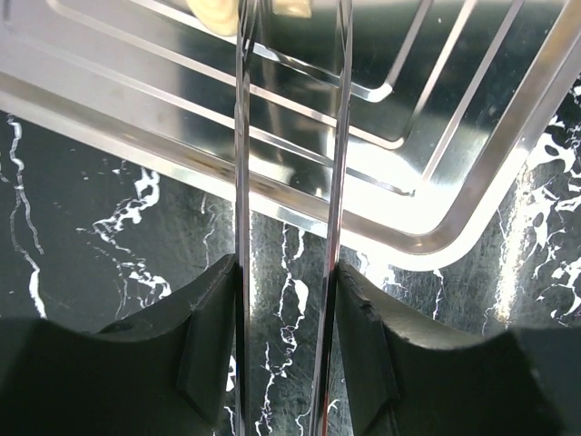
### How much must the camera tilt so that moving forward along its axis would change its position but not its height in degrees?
72°

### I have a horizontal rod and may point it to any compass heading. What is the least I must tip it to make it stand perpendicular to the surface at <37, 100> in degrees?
69°

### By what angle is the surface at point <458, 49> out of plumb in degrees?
89°

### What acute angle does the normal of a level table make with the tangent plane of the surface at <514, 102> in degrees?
68°

